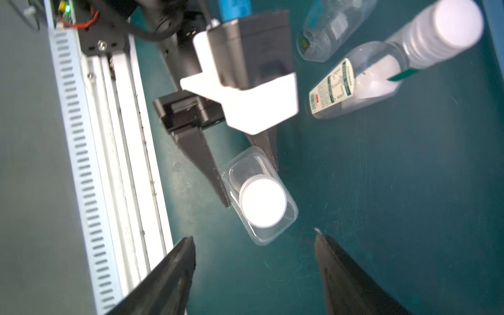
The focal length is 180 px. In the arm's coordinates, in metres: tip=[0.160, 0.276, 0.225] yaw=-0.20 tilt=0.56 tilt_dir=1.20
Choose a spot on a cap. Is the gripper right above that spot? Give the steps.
Cap: pixel (263, 203)
Spot straight below the gripper: (247, 221)
Error right in the image ~ 0.013 m
Error up in the image ~ 0.013 m
Image right, in the arm's axes = (cos(yaw), sin(yaw)) = (cos(-0.20), sin(-0.20)) = (0.980, -0.199)
Image up, in the arm's axes = (-sin(yaw), cos(yaw)) = (0.199, 0.980)
Move = error right * image right + error up * image up = 0.013 * (0.980, -0.199) + 0.013 * (0.199, 0.980) = (0.015, 0.010) m
New position = tip + move = (0.160, 0.276) + (0.015, 0.010) = (0.175, 0.286) m
Distance to move = sqrt(0.015**2 + 0.010**2) = 0.018 m
Lined up (within 0.02 m)? 0.018 < 0.02, so yes
